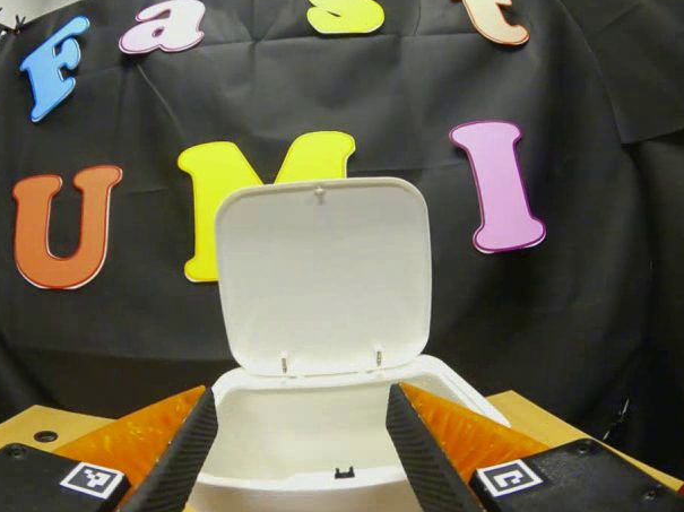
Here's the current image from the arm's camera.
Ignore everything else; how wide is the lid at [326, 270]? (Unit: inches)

7.0 in.

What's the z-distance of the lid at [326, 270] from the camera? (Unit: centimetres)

29.4 cm.

